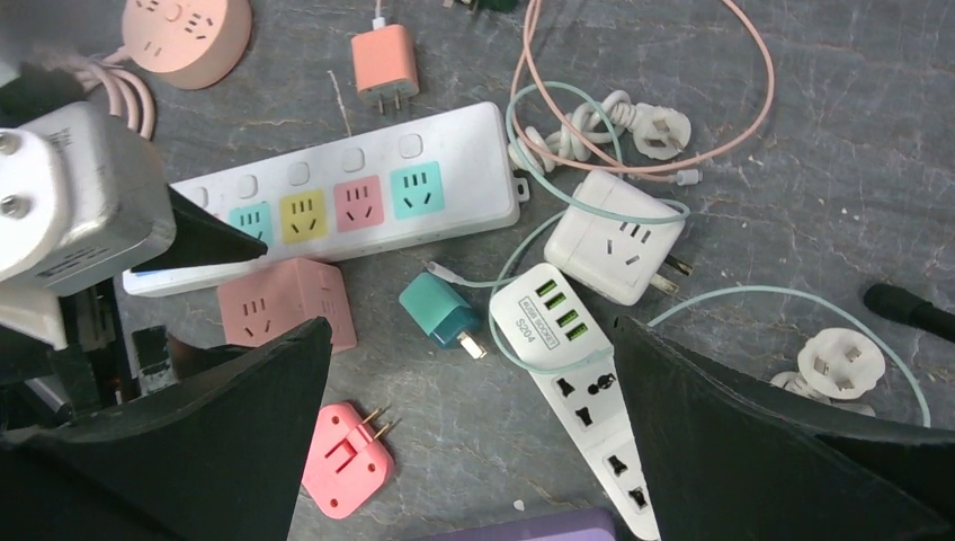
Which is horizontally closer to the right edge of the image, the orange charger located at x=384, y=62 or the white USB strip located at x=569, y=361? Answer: the white USB strip
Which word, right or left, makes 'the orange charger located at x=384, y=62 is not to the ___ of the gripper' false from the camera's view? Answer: left
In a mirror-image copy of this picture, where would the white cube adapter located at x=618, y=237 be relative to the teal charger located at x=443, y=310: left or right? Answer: left
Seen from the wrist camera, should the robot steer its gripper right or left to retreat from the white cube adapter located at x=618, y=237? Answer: left
